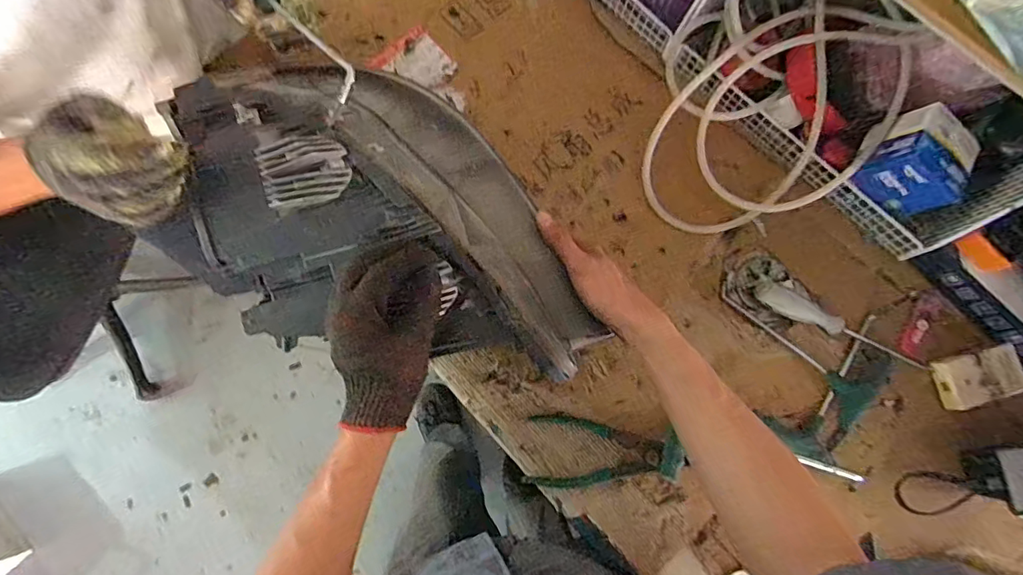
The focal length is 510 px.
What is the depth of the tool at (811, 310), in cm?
61.0
